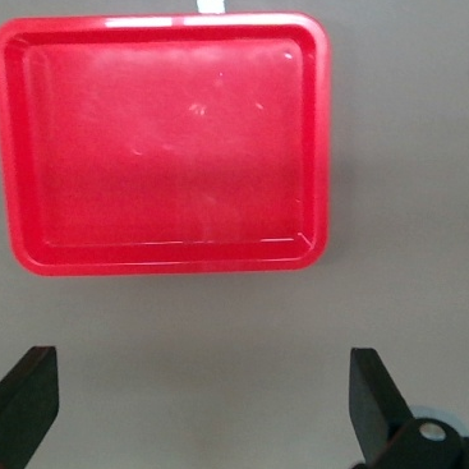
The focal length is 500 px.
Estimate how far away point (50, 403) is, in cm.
14.6
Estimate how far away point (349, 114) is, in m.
0.523
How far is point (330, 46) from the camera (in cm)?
50.9
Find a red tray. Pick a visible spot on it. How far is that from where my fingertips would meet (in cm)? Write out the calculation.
Where the fingertips would meet: at (205, 358), depth: about 16.4 cm
Red tray: at (161, 142), depth: about 52.4 cm
Ahead = object depth - fingertip depth = 52.4 - 16.4 = 36.0 cm
Right of the fingertips: about -6.9 cm
Down from the fingertips: about -9.3 cm
Distance = sqrt(ahead^2 + right^2 + down^2) = sqrt(36.0^2 + (-6.9)^2 + (-9.3)^2) = 37.8 cm
